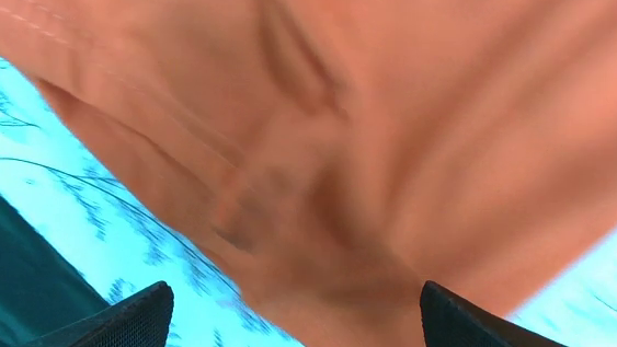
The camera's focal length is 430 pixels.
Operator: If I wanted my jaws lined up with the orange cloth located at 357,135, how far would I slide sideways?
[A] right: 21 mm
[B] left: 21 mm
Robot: A
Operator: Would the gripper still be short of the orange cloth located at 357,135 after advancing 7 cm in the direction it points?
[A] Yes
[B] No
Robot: B
